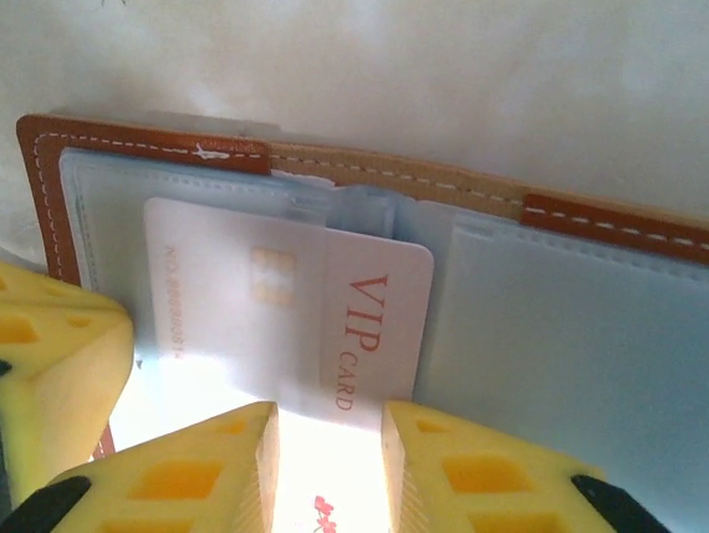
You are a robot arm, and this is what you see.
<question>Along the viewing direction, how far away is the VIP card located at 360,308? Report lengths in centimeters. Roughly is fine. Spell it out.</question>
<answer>Nine centimetres</answer>
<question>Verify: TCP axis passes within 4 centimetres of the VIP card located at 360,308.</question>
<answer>Yes</answer>
